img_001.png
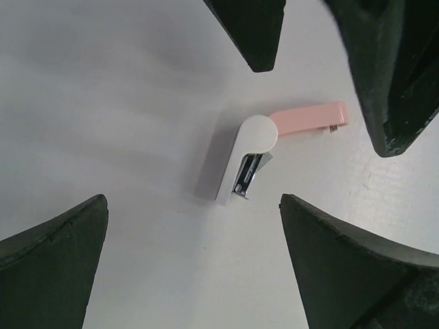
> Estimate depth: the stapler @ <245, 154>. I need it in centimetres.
20.0 cm
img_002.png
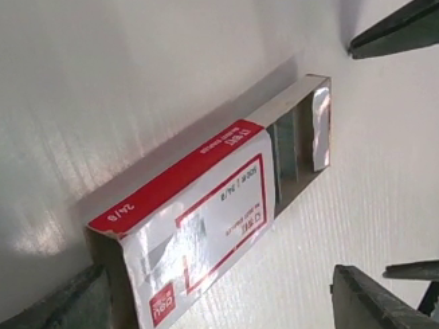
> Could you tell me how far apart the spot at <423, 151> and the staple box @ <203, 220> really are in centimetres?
26.0 cm
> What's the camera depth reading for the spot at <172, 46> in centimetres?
15.7 cm
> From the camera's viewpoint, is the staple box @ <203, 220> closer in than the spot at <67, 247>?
No
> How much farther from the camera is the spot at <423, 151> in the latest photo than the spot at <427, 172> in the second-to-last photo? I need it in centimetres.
15.7 cm
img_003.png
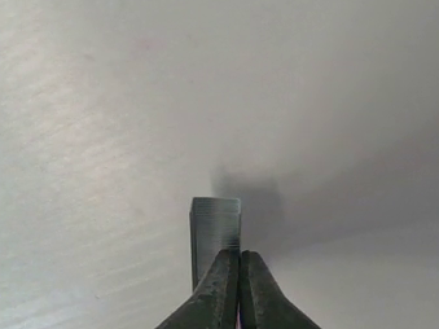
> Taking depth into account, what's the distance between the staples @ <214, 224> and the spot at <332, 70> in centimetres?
5.2 cm
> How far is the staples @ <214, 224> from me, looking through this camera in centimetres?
15.0 cm
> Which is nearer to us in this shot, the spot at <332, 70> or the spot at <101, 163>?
The spot at <332, 70>
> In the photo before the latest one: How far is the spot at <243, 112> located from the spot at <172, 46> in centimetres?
4.3 cm
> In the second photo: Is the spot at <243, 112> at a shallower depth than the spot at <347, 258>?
Yes
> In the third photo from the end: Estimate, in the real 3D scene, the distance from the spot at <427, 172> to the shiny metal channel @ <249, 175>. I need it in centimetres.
13.1 cm
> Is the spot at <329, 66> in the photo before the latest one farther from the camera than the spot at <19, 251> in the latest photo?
Yes
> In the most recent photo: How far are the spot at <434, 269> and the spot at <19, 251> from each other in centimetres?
12.1 cm
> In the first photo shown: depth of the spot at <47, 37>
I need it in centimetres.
23.3 cm
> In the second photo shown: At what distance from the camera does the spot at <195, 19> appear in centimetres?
16.3 cm
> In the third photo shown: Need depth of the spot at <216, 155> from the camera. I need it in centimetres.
14.2 cm
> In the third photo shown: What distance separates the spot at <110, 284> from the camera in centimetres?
16.9 cm
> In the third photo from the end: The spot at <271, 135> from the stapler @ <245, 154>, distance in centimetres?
2.2 cm
